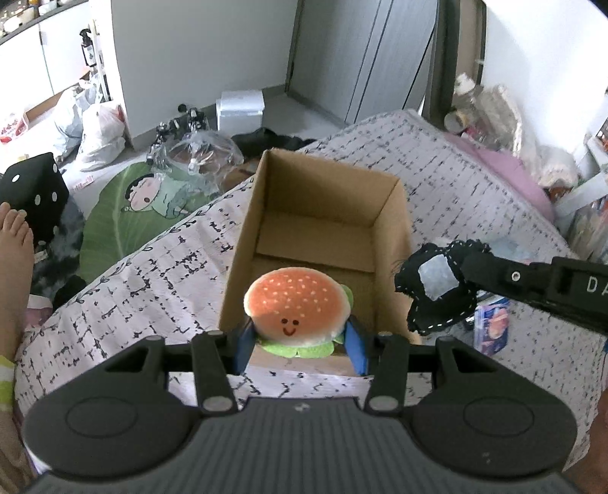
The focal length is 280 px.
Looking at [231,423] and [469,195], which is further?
[469,195]

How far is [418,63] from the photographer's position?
88.8cm

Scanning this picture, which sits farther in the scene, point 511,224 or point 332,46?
point 332,46

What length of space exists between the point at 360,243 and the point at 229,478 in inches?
12.92

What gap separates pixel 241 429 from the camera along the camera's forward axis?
50mm

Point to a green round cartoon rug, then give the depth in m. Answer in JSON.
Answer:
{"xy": [125, 212], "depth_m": 0.876}

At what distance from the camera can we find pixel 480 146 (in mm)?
604

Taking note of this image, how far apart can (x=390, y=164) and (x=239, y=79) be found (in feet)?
3.750

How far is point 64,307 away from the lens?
0.807ft

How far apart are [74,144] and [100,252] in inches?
25.88

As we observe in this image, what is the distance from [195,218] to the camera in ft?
1.120

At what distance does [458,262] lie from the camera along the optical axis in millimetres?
154

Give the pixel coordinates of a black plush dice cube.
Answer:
(34,193)

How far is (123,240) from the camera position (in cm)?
81.9

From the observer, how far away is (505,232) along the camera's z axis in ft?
1.352

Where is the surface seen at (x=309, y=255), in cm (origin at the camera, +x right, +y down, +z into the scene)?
(1.0, 0.2, 32.9)

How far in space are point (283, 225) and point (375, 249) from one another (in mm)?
116

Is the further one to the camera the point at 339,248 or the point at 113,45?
the point at 113,45

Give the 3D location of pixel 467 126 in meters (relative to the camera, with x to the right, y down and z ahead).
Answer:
(0.480, -0.367, 0.654)
